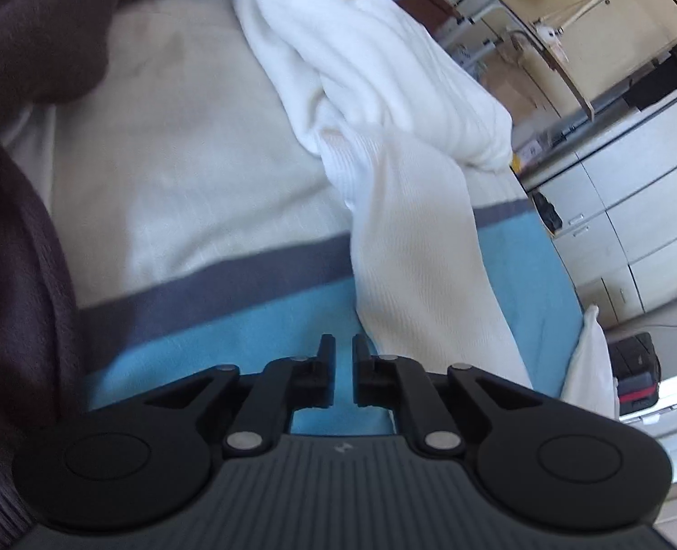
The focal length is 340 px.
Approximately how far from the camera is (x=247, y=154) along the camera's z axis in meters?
0.187

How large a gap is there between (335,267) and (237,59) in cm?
18.1

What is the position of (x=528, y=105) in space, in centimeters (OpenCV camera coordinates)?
(84.8, -75.1, 119.7)

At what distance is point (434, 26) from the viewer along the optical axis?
0.908m

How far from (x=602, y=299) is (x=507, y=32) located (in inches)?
61.09

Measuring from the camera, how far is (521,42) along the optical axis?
122.6cm

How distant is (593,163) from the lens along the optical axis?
4.115ft

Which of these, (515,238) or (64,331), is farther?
(515,238)

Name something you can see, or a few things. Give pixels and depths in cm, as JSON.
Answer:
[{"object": "sleeve", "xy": [423, 265], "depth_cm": 19.4}]

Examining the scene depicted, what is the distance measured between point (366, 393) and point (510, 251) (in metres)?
0.356

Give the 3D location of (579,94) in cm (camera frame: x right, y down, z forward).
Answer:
(83.3, -61.8, 82.1)

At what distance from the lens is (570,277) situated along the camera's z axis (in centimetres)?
158.1

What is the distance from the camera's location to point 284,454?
0.059 meters

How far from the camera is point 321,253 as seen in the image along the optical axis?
194 mm

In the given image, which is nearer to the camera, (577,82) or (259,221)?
(259,221)

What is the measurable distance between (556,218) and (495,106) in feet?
4.060

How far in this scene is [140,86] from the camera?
0.517ft

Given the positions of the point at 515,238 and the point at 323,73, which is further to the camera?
the point at 515,238
